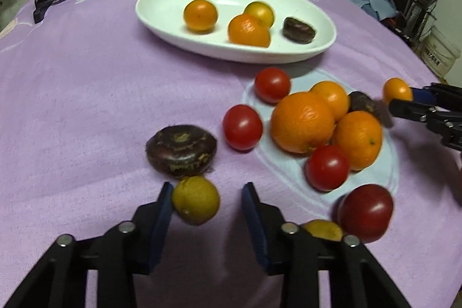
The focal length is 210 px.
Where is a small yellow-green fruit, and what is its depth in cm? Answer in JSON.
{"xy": [195, 200], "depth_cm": 10.4}
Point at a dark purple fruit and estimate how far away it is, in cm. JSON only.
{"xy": [181, 150], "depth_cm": 11.5}
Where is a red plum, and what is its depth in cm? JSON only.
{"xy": [365, 213], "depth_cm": 8.9}
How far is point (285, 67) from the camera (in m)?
0.205
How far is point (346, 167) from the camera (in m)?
0.113
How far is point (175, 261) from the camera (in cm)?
10.2
